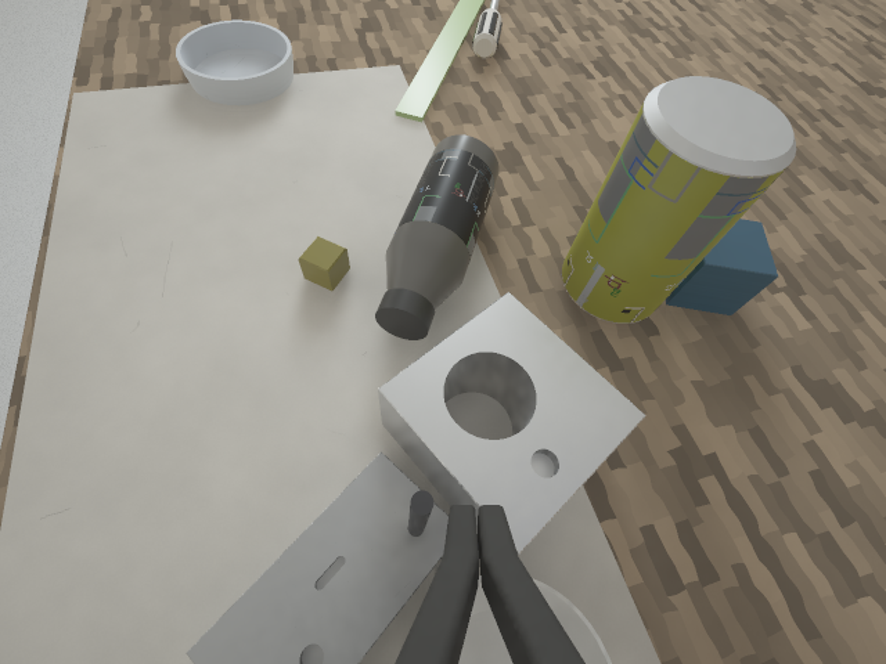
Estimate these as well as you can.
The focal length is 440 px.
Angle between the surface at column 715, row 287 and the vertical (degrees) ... 0
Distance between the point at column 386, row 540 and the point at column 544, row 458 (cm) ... 7.8
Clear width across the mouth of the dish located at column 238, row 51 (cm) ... 8.2
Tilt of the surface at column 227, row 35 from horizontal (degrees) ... 84
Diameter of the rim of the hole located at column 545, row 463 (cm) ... 1.2
